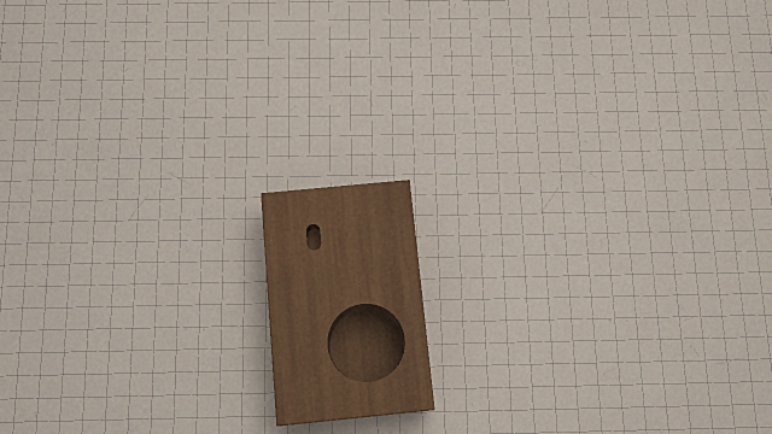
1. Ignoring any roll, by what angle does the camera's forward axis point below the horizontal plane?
78°
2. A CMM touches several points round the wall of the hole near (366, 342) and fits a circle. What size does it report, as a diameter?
3 centimeters
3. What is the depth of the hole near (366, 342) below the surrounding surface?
2 centimeters
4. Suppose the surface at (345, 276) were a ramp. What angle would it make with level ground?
0°
